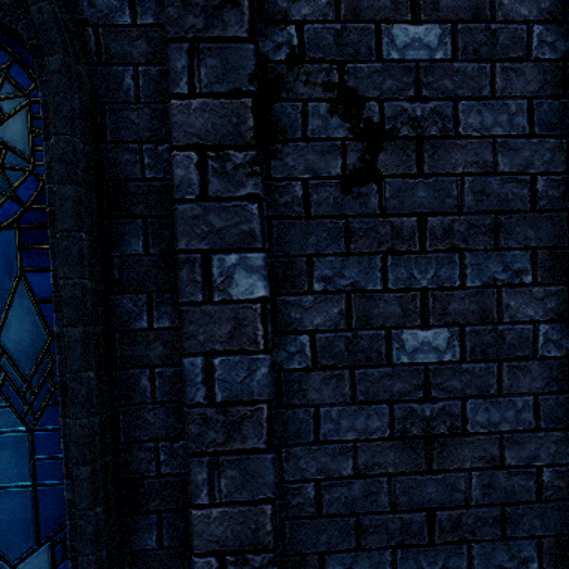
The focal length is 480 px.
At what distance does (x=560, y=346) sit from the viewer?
2428 millimetres

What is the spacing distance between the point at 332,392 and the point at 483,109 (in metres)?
1.61

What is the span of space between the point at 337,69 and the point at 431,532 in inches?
93.3

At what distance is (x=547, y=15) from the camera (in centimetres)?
259

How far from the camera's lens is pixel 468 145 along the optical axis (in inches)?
98.5

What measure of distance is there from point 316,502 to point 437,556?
695 mm

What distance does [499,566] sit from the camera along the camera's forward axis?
2.29 metres

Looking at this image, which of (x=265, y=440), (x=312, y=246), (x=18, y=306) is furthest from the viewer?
(x=18, y=306)

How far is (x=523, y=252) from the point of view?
247cm

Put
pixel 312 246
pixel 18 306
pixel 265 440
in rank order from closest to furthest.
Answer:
pixel 265 440 → pixel 312 246 → pixel 18 306

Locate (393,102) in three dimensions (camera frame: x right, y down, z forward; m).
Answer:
(0.54, -0.88, 2.50)

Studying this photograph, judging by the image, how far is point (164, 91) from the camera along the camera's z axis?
2.44m

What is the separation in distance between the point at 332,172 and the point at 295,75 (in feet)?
1.63

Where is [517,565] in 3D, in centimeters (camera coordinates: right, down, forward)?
(122, 147, 230)

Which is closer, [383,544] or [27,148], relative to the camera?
[383,544]

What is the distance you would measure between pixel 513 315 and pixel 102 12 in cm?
248

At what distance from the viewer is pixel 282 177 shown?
2.43 m

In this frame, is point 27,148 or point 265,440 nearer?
point 265,440

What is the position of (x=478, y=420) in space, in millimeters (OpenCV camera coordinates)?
(1001, 706, 2365)

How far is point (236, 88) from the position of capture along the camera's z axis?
239 centimetres

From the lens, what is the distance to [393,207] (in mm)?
2448

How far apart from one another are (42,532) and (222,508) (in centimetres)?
119

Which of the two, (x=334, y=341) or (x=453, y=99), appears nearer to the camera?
(x=334, y=341)
